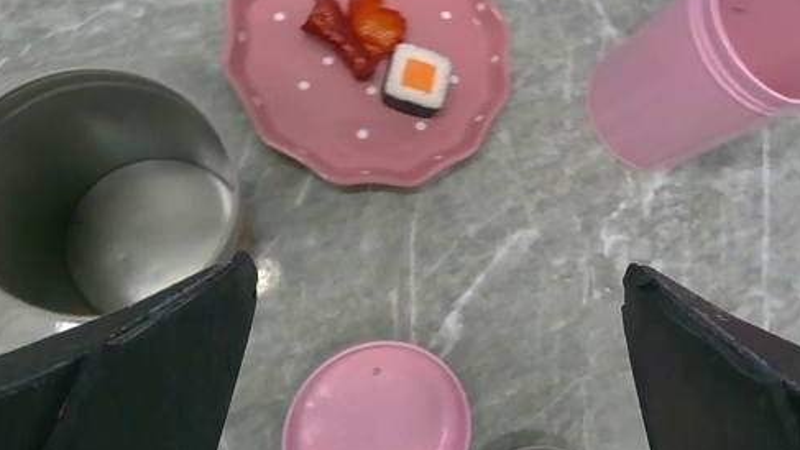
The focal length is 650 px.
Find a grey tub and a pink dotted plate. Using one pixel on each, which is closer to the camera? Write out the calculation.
Grey tub: pixel (36, 186), depth ≈ 31.8 cm
Pink dotted plate: pixel (291, 104), depth ≈ 42.8 cm
Depths: 31.8 < 42.8
Answer: grey tub
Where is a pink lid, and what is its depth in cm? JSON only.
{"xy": [377, 436], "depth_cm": 40.3}
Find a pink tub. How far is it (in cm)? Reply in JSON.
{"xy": [664, 104], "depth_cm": 42.1}
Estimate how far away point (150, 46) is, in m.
0.419
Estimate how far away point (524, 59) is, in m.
0.496
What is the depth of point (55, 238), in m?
0.358
